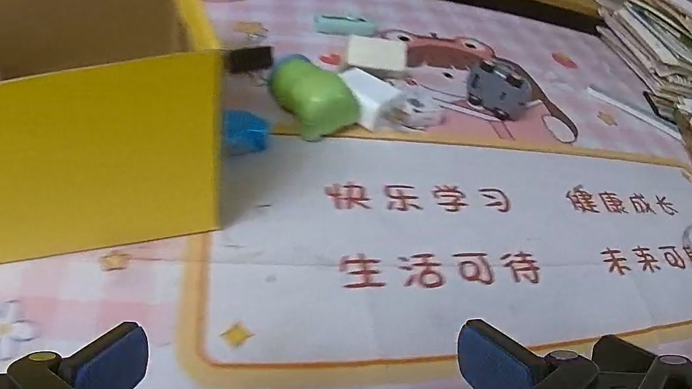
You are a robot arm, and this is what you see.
Of the yellow cardboard box and the green toy at <309, 91>, which has the smaller depth? -> the yellow cardboard box
Does the green toy at <309, 91> fit in 30 millimetres of space side to side? (Y/N) -> N
How far apart, point to point, are the green toy at <309, 91> and the yellow cardboard box at <96, 143>? No need to be exact. -> roughly 183 millimetres
